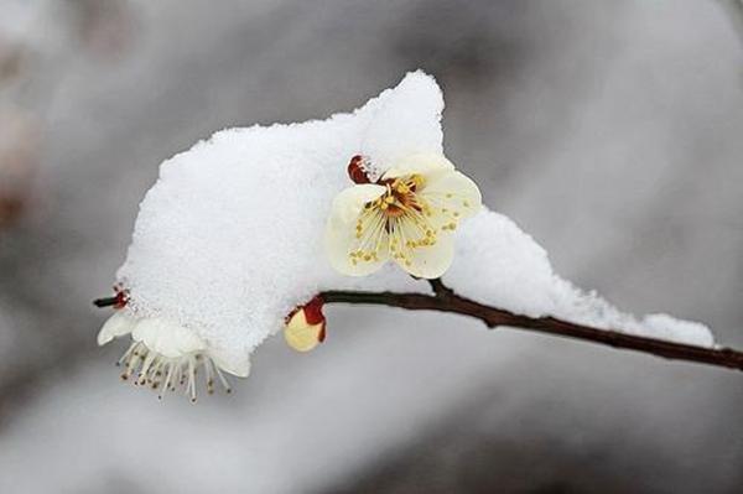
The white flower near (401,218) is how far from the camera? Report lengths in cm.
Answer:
That's 26.5 cm.
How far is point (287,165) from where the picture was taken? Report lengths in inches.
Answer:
Roughly 10.7 in.
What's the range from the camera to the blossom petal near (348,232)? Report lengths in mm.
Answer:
Close to 256 mm.
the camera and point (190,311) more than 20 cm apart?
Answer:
Yes.
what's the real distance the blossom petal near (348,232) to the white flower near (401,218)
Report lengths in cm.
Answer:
approx 1.3 cm
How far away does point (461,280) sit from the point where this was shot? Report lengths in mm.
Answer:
289 mm from the camera.
